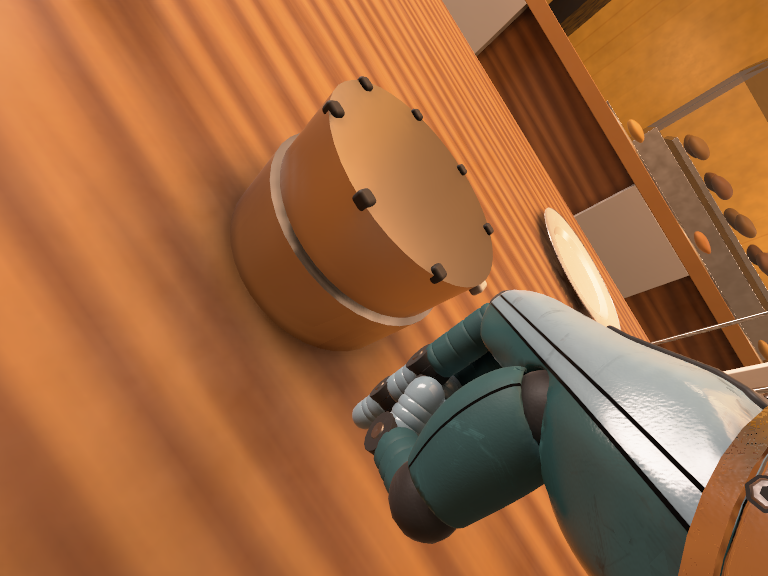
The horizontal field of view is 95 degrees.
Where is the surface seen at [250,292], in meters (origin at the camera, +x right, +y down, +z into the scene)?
(-0.077, 0.003, 0.202)

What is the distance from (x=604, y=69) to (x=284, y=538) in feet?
16.116

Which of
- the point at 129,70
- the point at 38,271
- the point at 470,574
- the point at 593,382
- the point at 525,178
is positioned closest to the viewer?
the point at 593,382

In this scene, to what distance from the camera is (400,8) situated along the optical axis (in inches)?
27.37

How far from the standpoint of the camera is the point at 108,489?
0.130 meters

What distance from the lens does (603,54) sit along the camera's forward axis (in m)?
3.672

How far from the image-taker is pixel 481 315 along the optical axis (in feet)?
0.398

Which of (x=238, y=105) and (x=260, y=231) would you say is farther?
(x=238, y=105)

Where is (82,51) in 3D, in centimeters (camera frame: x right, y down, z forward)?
(-16.6, -13.0, 19.4)

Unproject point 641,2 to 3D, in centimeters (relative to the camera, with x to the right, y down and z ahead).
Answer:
(249.5, -276.6, 340.0)

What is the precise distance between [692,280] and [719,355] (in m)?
0.367

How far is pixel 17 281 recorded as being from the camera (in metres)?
0.136

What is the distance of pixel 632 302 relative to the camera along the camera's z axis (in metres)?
1.501

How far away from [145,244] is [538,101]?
161.2 centimetres

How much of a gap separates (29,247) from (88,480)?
0.095 metres

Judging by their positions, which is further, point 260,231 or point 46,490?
point 260,231

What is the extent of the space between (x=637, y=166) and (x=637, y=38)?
11.226 feet

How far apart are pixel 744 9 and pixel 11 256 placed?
509.1 cm

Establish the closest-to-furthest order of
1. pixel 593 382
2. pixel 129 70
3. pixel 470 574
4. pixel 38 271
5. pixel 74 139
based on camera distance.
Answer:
pixel 593 382, pixel 38 271, pixel 74 139, pixel 129 70, pixel 470 574

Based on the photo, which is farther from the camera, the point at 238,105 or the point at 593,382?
the point at 238,105

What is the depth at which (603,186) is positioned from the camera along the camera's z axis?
4.606 ft

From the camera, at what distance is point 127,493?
0.133 m

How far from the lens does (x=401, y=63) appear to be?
1.839 feet
